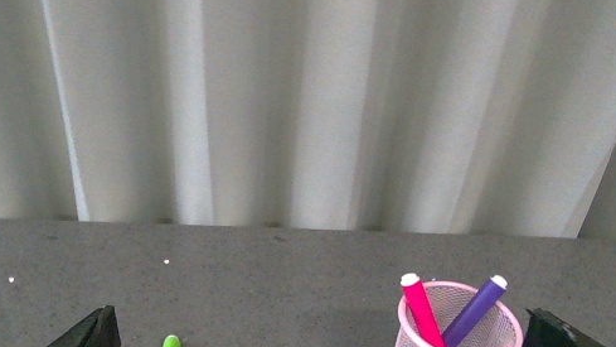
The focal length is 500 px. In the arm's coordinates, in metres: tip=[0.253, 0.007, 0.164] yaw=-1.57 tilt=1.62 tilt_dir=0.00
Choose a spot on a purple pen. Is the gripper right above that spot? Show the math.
Purple pen: pixel (493, 288)
Where the gripper would land: below the picture
Offset right in the picture ≈ 0.151 m
Offset up in the picture ≈ 0.207 m
Picture right, in the arm's axes = (cos(yaw), sin(yaw)) = (cos(-1.57), sin(-1.57)) = (0.001, -1.000)
Picture up, in the arm's axes = (-sin(yaw), cos(yaw)) = (1.000, 0.001)
Move = offset right × picture right + offset up × picture up = 0.151 × (0.001, -1.000) + 0.207 × (1.000, 0.001) = (0.207, -0.151) m
Goal = tip + move = (0.253, 0.007) + (0.207, -0.151) = (0.460, -0.144) m
Length of the move = √(0.207² + (-0.151)²) = 0.256 m
Lined up (within 0.02 m)? 0.256 ≥ 0.02, so no
